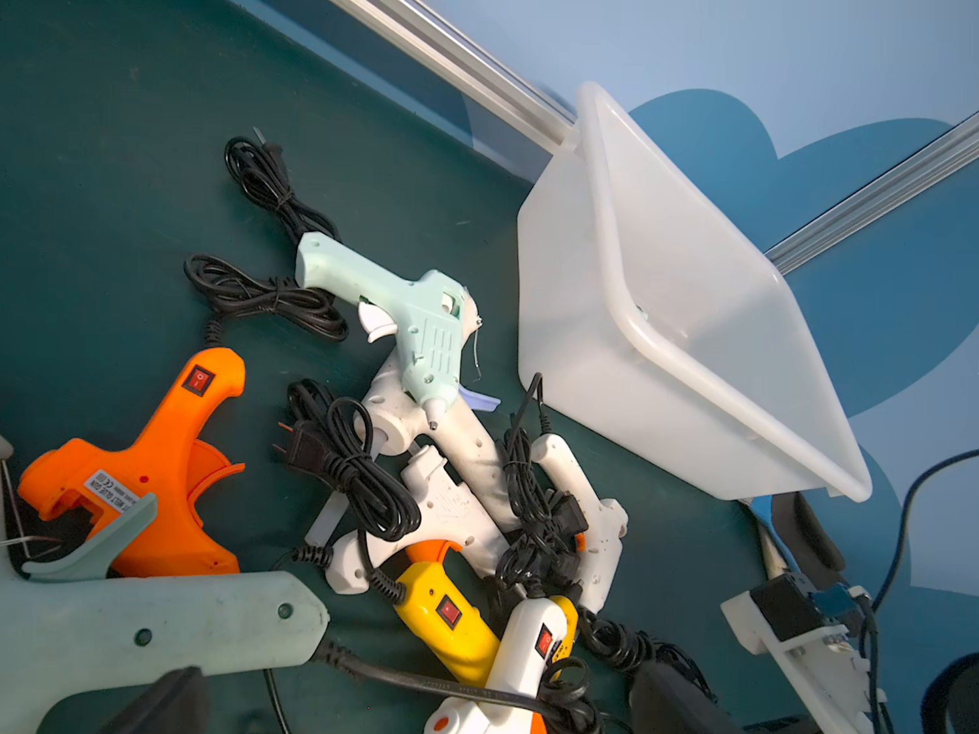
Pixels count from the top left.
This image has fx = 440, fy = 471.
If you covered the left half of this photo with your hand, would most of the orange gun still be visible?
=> no
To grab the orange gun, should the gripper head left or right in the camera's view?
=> left
